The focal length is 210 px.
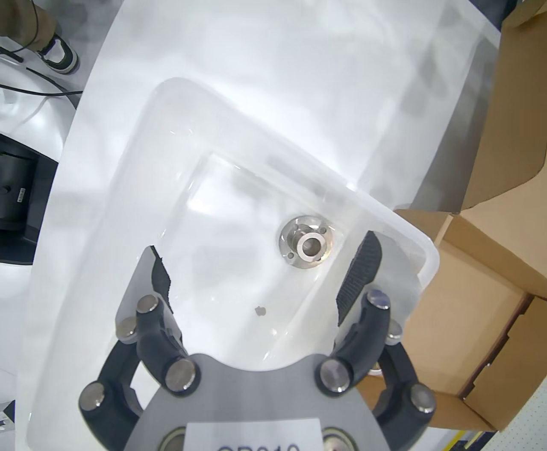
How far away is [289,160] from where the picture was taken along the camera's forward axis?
0.687 feet

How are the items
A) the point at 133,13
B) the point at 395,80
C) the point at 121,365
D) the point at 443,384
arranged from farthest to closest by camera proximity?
the point at 443,384 → the point at 395,80 → the point at 133,13 → the point at 121,365

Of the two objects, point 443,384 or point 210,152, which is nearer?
point 210,152

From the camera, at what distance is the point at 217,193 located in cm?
21.0

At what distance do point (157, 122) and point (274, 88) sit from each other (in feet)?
0.39

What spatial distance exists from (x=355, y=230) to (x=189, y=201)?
18.4 cm

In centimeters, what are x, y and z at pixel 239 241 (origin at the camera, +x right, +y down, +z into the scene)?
(-3.0, 1.9, 22.2)

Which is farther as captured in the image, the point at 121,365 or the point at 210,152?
the point at 210,152

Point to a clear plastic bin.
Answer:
(299,161)

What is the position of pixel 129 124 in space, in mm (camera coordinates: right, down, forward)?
(-130, -95, 188)

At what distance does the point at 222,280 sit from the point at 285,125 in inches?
7.03

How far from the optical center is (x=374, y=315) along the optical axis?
67 mm

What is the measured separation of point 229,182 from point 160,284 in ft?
0.44

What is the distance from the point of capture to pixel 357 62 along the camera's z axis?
0.645 ft

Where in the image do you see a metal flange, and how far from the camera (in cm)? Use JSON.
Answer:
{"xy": [306, 247], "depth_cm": 22.7}

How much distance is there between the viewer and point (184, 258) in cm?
22.0

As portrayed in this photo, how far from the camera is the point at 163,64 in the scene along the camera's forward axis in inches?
7.11

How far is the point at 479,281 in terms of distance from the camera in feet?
0.87

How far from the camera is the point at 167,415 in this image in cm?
4.9
